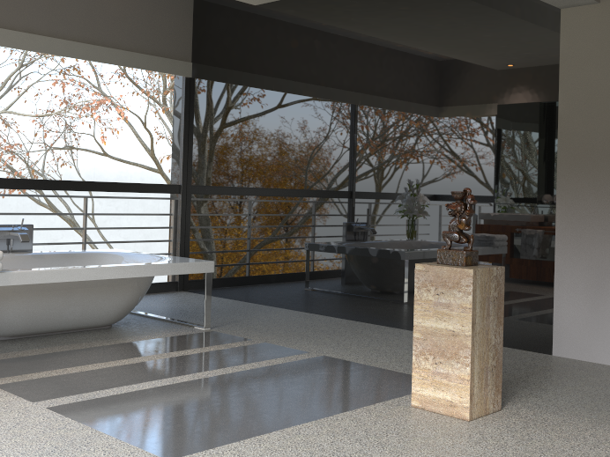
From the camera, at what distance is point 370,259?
6.31 meters

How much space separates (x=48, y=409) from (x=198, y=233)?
168 inches

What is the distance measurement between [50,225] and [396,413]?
5716 mm

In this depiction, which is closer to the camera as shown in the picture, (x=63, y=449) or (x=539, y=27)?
(x=63, y=449)

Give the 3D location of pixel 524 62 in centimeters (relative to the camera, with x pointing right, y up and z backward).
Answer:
(151, 115, -534)

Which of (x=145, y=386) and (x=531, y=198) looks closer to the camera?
(x=145, y=386)

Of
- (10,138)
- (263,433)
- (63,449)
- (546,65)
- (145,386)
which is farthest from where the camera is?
(10,138)

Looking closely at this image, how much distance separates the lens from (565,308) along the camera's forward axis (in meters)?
5.17

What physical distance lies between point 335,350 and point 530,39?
2.50m

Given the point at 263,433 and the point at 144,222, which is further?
the point at 144,222

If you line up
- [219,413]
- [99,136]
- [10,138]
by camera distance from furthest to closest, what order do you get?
[99,136], [10,138], [219,413]

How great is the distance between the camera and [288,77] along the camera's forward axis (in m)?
6.93

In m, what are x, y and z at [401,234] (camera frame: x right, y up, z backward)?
(0.75, -0.05, -6.09)

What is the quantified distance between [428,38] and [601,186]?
176cm

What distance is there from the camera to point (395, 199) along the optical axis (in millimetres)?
6123

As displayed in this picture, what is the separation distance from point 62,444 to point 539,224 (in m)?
3.44

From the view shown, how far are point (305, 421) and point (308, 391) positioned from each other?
54cm

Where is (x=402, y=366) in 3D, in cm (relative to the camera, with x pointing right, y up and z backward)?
(59, -83, -476)

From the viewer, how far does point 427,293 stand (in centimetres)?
378

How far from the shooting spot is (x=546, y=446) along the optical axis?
3.30m

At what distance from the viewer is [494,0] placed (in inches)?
216

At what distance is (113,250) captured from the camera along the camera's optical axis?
6.55 metres

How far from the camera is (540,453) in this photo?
3216 millimetres
